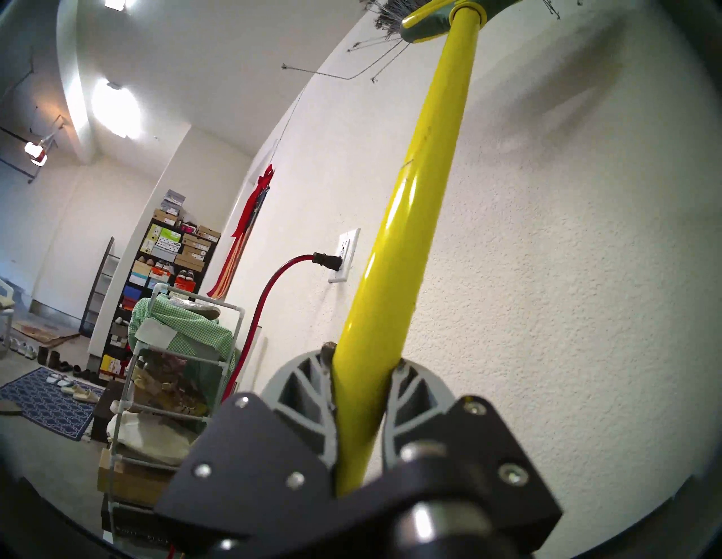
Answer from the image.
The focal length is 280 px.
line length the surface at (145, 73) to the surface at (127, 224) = 2649 mm.
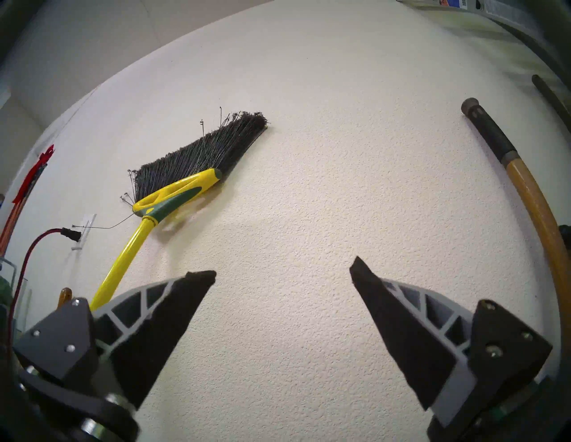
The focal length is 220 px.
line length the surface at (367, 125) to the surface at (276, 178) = 228 mm.
